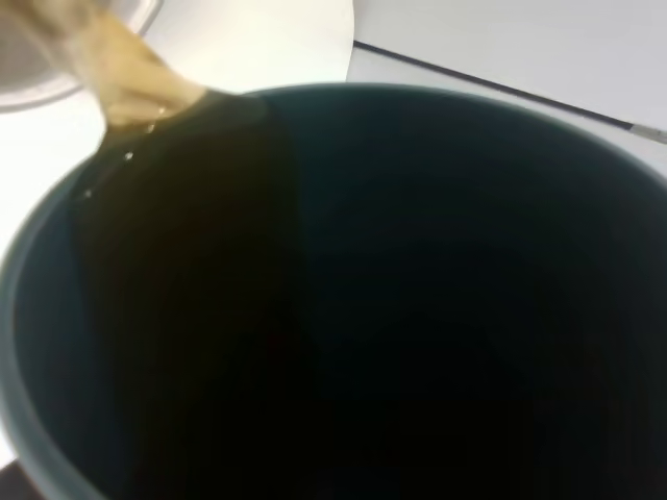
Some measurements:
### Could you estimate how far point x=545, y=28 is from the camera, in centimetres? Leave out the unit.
31

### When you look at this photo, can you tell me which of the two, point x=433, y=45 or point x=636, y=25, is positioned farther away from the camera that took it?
point x=433, y=45

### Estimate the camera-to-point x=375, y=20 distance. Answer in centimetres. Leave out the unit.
35

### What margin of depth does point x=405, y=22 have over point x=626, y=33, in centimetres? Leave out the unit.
5

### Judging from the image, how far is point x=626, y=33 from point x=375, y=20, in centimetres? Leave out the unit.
13

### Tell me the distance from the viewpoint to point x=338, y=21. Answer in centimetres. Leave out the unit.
32

